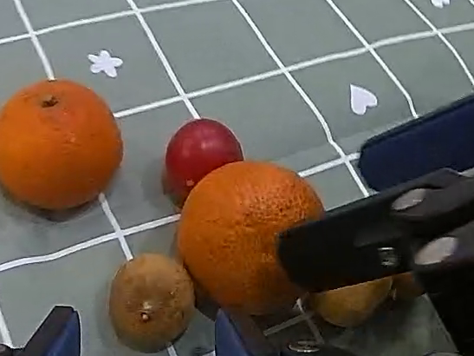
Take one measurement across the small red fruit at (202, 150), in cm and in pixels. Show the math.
Real size ≈ 2.9 cm
Edge pixels: (162, 182), (230, 129)
Apparent size = √((230 - 162)² + (182 - 129)²) = 86 px
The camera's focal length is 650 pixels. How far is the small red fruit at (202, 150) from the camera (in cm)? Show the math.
Depth = focal length · real size / apparent size = 650 · 2.9 / 86 = 21.9 cm
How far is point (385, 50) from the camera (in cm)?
28.8
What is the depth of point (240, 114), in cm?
25.6
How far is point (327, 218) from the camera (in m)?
0.14
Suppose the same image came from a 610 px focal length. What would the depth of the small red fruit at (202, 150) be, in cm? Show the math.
Depth = focal length · real size / apparent size = 610 · 2.9 / 86 = 20.6 cm
